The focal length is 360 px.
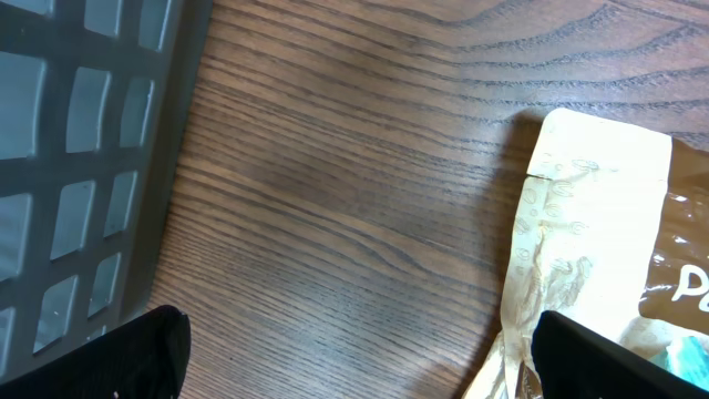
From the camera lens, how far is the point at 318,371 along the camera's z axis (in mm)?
197

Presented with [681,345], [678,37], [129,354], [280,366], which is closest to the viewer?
[129,354]

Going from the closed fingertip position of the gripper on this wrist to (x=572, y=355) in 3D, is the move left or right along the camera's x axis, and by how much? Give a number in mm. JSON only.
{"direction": "right", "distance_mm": 49}

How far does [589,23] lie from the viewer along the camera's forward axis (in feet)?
0.484

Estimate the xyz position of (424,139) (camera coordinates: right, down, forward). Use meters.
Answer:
(0.032, -0.028, 0.167)

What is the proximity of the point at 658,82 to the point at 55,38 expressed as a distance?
209 millimetres

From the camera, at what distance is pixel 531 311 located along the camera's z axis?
0.437ft

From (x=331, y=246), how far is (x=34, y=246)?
11.4cm

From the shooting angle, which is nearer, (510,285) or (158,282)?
(510,285)

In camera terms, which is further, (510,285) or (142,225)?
(142,225)

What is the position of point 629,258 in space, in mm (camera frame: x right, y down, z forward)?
(92, 20, 120)

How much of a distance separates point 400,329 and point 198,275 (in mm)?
114

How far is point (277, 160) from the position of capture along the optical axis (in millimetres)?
181

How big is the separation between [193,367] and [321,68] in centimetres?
18.4

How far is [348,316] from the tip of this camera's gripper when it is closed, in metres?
0.097

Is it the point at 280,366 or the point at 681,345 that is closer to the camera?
the point at 681,345

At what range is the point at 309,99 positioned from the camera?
0.568 feet

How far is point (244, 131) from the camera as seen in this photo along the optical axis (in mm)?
181

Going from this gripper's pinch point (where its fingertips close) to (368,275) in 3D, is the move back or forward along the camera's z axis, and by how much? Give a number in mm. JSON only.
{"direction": "forward", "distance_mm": 87}

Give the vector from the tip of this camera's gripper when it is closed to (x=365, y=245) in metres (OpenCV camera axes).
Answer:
(0.005, -0.011, 0.085)

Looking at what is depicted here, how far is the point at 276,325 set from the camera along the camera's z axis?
0.196 metres

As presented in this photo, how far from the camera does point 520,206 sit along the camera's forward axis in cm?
13.5

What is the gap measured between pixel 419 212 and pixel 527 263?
55mm

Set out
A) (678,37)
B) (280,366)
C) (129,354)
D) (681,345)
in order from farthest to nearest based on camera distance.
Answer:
(280,366), (678,37), (681,345), (129,354)

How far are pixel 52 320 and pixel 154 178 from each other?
0.069m

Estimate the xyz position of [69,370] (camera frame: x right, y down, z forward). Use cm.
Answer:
(-4.9, 2.9, 6.1)

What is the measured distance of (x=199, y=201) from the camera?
0.192 m
